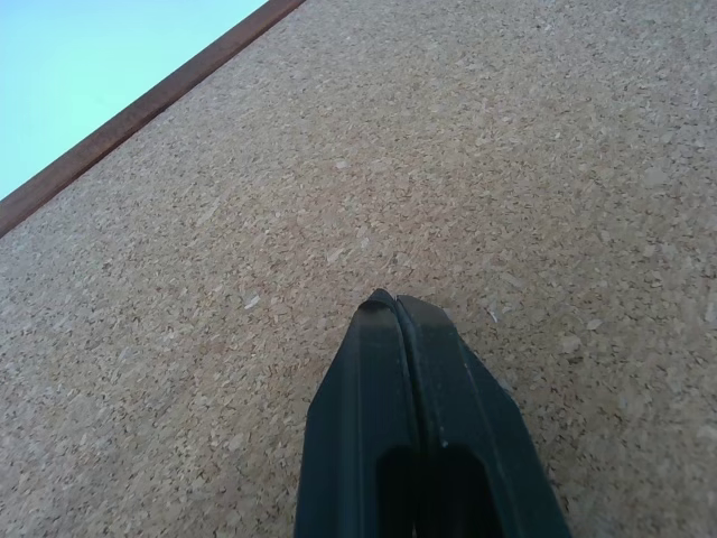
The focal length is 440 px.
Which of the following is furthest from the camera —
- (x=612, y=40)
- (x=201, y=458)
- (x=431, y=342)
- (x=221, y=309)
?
(x=612, y=40)

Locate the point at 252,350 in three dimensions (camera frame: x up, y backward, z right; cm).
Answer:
(-2.0, -11.0, -2.7)

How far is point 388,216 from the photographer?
0.124 m

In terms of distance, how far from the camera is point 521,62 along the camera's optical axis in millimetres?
151

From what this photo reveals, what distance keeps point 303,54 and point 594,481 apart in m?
0.182

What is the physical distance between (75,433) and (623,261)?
0.452ft

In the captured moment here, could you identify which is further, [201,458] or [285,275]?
[285,275]

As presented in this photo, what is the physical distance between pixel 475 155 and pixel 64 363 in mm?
131

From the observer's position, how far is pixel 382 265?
4.55 inches

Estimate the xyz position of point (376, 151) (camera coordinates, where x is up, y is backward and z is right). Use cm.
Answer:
(3.8, -14.1, 0.6)

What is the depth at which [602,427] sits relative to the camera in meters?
0.083

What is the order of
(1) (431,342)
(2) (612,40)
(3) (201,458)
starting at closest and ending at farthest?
1. (1) (431,342)
2. (3) (201,458)
3. (2) (612,40)

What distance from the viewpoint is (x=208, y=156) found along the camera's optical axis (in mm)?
160

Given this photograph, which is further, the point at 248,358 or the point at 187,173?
the point at 187,173

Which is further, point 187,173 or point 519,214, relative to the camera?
point 187,173

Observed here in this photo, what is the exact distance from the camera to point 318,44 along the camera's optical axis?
0.189m

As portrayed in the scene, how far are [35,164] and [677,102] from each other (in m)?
0.249

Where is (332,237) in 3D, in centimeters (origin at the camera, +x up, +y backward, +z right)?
(1.0, -12.5, -0.8)

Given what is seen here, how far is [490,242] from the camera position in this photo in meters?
0.112

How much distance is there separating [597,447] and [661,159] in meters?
0.079

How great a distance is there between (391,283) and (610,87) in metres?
0.093

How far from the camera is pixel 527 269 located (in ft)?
0.346

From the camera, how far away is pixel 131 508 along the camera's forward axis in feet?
0.311
